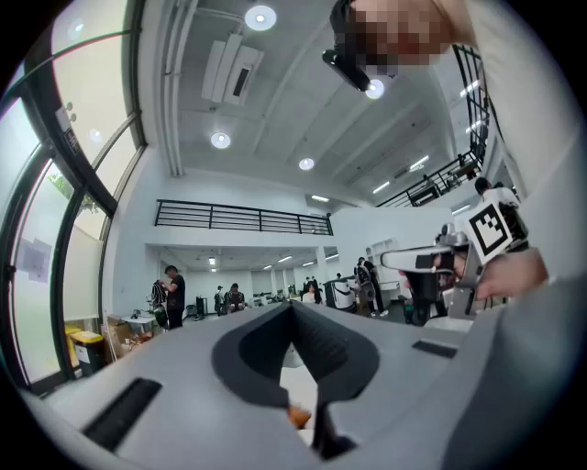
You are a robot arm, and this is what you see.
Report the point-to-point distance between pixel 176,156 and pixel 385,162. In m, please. 8.85
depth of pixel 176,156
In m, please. 2.91
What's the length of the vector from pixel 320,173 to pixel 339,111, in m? 3.23
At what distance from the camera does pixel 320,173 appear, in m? 6.72
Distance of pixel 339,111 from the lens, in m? 3.70
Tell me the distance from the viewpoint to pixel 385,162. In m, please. 5.96
